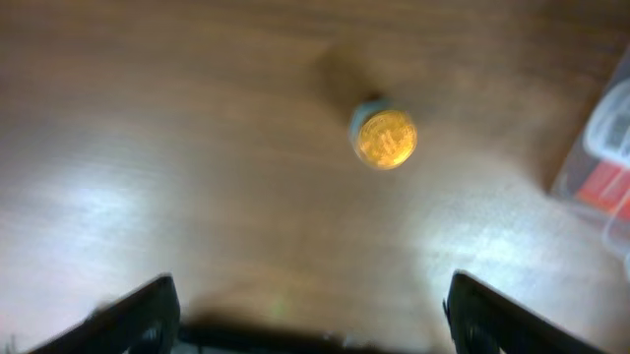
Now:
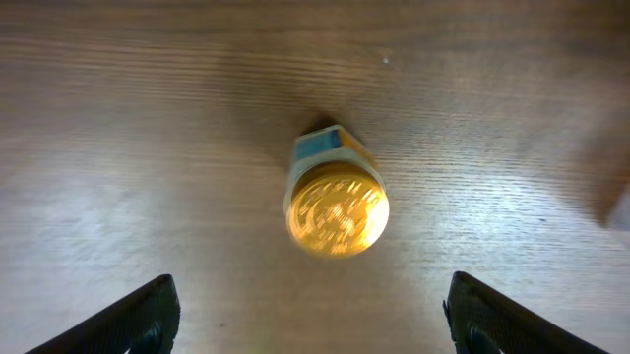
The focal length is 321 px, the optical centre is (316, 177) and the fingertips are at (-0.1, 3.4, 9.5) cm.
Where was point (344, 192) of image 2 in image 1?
[392, 124]
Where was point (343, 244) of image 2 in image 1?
[383, 160]
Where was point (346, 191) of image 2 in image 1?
[393, 123]
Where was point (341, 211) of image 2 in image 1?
[387, 136]
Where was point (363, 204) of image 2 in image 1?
[402, 133]
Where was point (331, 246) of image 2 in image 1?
[376, 160]
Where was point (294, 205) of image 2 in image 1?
[360, 129]
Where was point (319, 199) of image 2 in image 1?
[376, 125]
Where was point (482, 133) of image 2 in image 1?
[472, 119]
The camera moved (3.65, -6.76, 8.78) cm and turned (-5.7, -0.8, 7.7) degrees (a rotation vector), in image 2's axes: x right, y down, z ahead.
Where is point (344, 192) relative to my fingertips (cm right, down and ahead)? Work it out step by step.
Match in image 1: (392, 124)
Lens distortion: small
With the camera's turn undone = (392, 124) rotated by (5.7, 0.8, -7.7) degrees = (388, 80)
Disparity in y = 80 − 192 = -112 px
Pixels from centre = 80 − 177 = -97 px
Depth = (focal length × move down − pixels from centre × move ahead) / disparity = (321 × (-6.76) − (-97) × 8.78) / (-112) = (-2169.96 − (-851.66)) / (-112) = -1318.3 / (-112) = 11.8 cm
Right of the camera = (x − centre x) × depth / focal length = (344 − 316) × 11.8 / 321 = 1.0 cm
Down from the camera = (y − centre y) × depth / focal length = (192 − 177) × 11.8 / 321 = 0.6 cm
Offset = (right, down, depth) − fingertips = (1.0, 0.6, 11.8) − (-0.1, 3.4, 9.5) = (1.1, -2.8, 2.3) cm
Is that point where the fingertips would close? no
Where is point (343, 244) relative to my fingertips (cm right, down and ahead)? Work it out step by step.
Match in image 1: (383, 160)
Lens distortion: small
With the camera's turn undone = (383, 160) rotated by (5.7, 0.8, -7.7) degrees = (383, 118)
Disparity in y = 118 − 244 = -126 px
Pixels from centre = 118 − 177 = -59 px
Depth = (focal length × move down − pixels from centre × move ahead) / disparity = (321 × (-6.76) − (-59) × 8.78) / (-126) = (-2169.96 − (-518.02)) / (-126) = -1651.94 / (-126) = 13.1 cm
Right of the camera = (x − centre x) × depth / focal length = (343 − 316) × 13.1 / 321 = 1.1 cm
Down from the camera = (y − centre y) × depth / focal length = (244 − 177) × 13.1 / 321 = 2.7 cm
Offset = (right, down, depth) − fingertips = (1.1, 2.7, 13.1) − (-0.1, 3.4, 9.5) = (1.2, -0.7, 3.6) cm
Is that point where the fingertips would close? no
